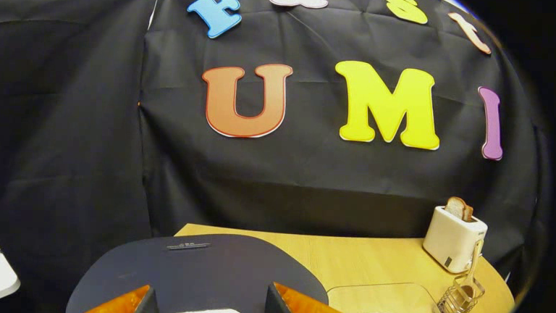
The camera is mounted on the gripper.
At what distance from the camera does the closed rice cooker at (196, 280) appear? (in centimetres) 15.7 centimetres from the camera.
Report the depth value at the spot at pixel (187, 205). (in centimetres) 77.2 centimetres.
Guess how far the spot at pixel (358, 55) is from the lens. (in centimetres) About 63.4 centimetres from the camera.
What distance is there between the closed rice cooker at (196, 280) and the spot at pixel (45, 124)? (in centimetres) My estimate is 77.0 centimetres.
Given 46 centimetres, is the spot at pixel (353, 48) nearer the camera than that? no
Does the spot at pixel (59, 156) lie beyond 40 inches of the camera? no
